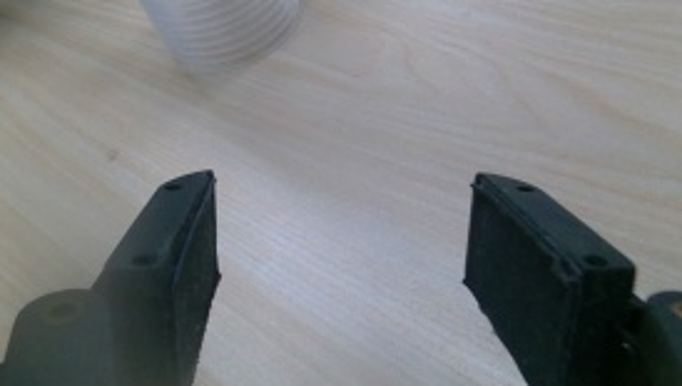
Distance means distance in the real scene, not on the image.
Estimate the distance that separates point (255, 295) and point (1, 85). 20.7 cm
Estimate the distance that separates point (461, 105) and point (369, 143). 3.6 cm
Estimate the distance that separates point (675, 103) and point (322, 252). 12.5 cm
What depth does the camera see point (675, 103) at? 18.4 cm
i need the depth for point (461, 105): 20.1 cm
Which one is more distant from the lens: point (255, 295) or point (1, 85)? point (1, 85)
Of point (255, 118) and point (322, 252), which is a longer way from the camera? point (255, 118)
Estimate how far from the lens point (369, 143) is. 20.1 cm
